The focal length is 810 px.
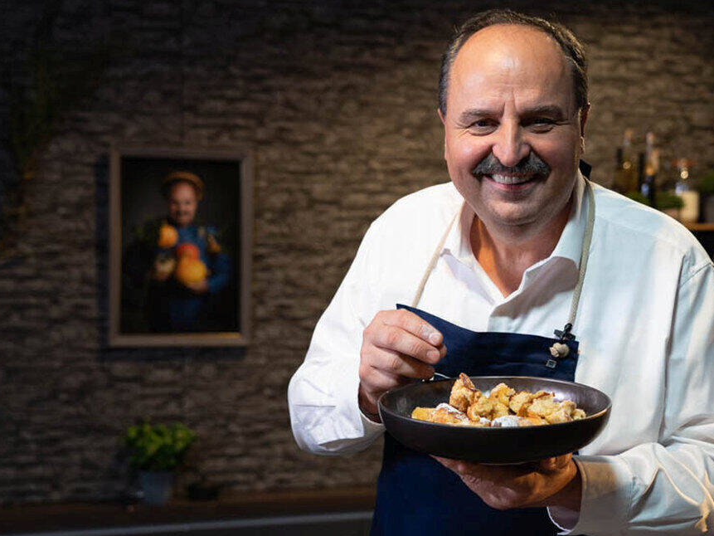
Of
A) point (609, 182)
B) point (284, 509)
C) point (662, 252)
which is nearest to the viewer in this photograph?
point (662, 252)

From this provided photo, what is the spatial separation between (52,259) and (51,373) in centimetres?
54

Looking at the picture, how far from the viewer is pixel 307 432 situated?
143cm

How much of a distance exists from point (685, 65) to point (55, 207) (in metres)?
3.47

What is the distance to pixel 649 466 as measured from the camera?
1.11 metres

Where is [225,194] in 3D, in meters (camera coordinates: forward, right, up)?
(4.05, -0.65, 0.36)

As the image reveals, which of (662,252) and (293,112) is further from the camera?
(293,112)

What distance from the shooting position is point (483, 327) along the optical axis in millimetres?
1373

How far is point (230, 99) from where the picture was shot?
13.3 ft

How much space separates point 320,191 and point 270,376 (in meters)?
0.97

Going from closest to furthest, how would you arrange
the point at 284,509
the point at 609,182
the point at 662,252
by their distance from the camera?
1. the point at 662,252
2. the point at 284,509
3. the point at 609,182

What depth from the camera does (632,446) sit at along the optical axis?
4.06 ft

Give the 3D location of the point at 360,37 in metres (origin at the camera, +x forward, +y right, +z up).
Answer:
(4.19, 0.02, 1.19)

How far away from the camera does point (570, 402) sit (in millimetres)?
1028

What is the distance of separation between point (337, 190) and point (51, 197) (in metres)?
1.38

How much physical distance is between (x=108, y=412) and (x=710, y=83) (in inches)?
147

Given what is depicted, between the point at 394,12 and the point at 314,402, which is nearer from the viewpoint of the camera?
the point at 314,402

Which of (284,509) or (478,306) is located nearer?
(478,306)

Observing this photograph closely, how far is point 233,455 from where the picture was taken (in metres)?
4.09

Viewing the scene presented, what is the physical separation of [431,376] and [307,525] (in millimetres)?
2774

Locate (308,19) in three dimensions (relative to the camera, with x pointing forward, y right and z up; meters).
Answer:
(4.13, -0.24, 1.26)

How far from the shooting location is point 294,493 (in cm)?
412

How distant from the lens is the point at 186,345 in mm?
4014
